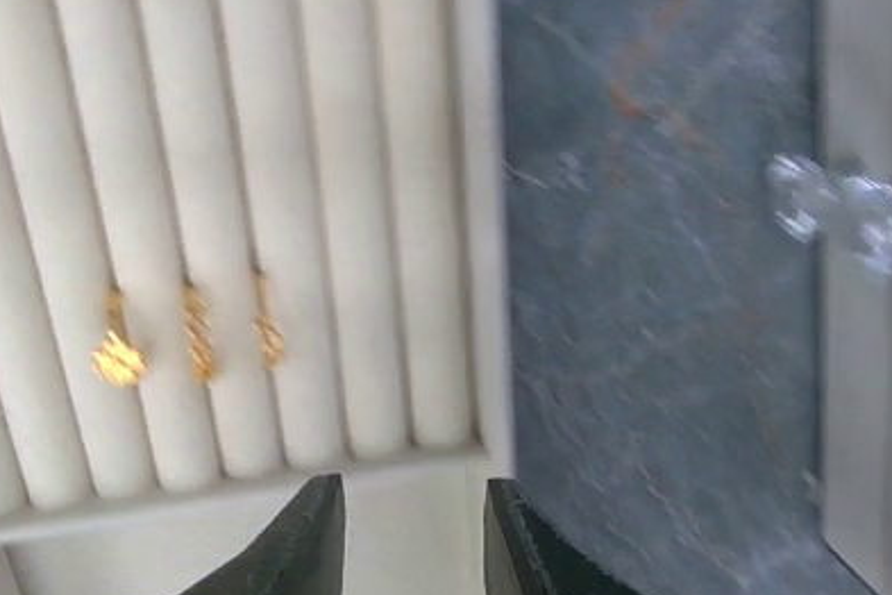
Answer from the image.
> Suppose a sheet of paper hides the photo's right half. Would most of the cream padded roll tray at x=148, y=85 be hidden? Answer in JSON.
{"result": "no"}
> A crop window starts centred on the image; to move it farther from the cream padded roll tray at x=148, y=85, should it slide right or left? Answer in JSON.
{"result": "right"}
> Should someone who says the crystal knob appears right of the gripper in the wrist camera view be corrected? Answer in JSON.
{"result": "no"}
